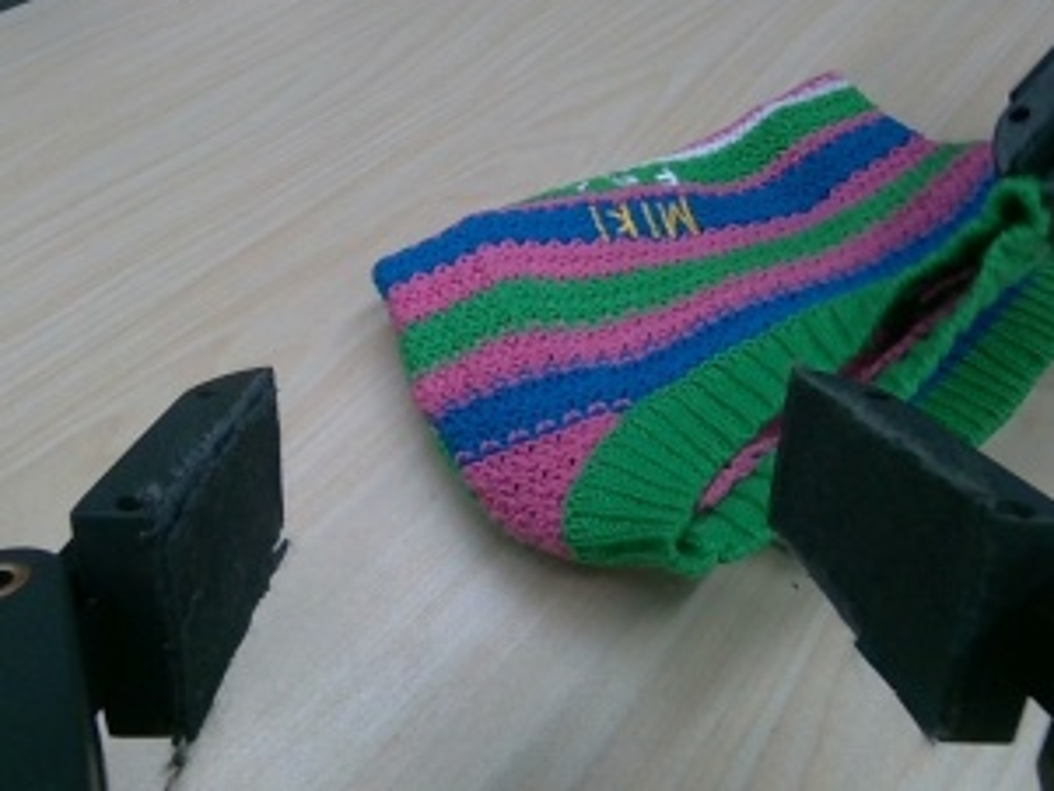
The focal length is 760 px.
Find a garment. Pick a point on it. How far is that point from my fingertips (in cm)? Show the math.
Where the fingertips would meet: pixel (527, 421), depth ≈ 11.4 cm
Garment: pixel (632, 302), depth ≈ 19.9 cm
Ahead = object depth − fingertip depth = 19.9 − 11.4 = 8.5 cm
Right of the fingertips ≈ 3.5 cm
Down from the fingertips ≈ -2.6 cm
Distance = √(ahead² + right² + down²) = √(8.5² + 3.5² + (-2.6)²) = 9.6 cm
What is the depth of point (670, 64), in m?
0.320
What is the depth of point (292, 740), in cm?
15.1
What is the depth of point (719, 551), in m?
0.154
